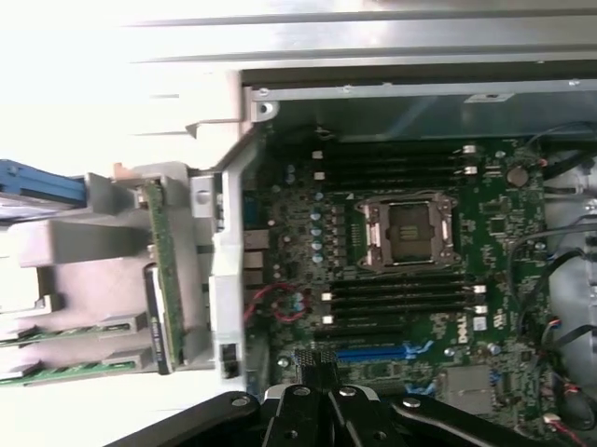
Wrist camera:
lens-to-spot at pixel x=168, y=83 distance - 382mm
range to the spot at pixel x=566, y=123 - 325mm
the spot at pixel x=524, y=182 depth value - 369mm
the motherboard at x=420, y=279 distance from lens - 362mm
estimated depth of the processor socket at x=408, y=230 - 362mm
